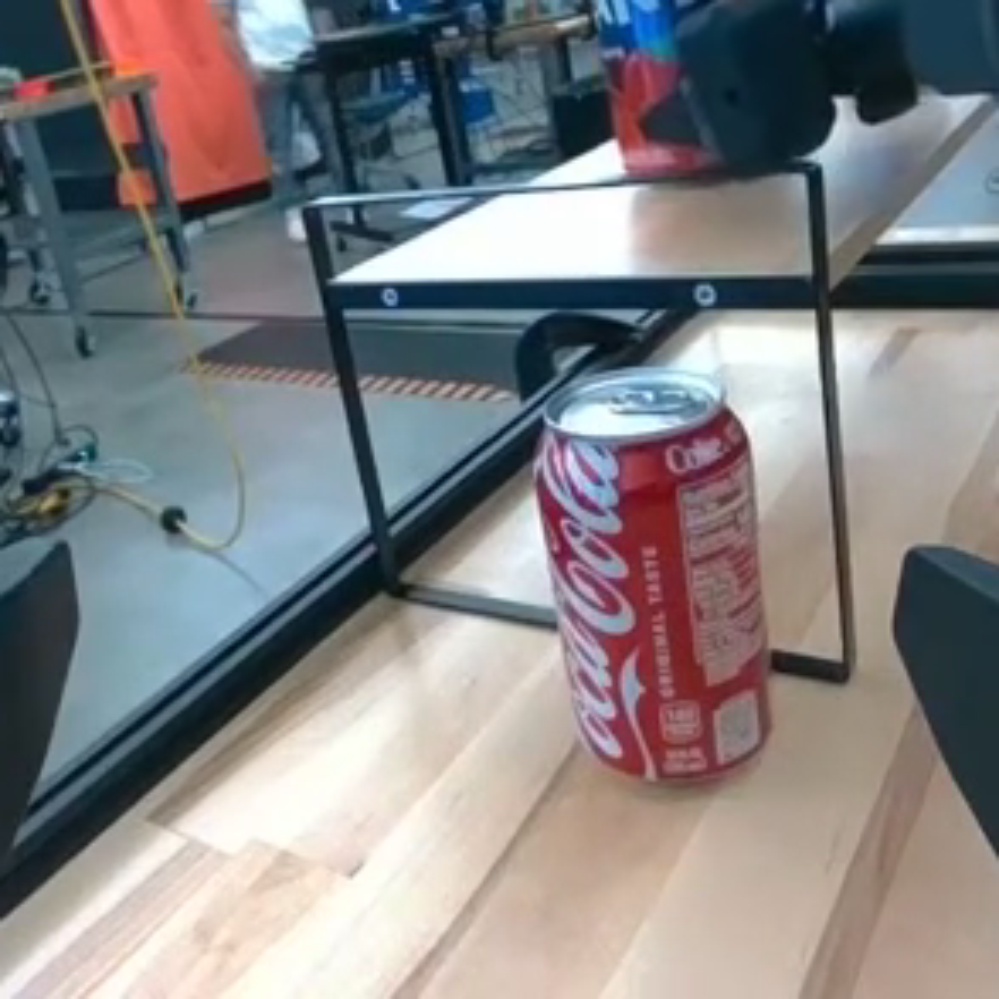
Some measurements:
the red Coca-Cola can at (647,494) width estimate:
5.9 centimetres
the red Coca-Cola can at (647,494) distance from lens:
30.9 centimetres
the red Coca-Cola can at (647,494) span:
12.8 centimetres
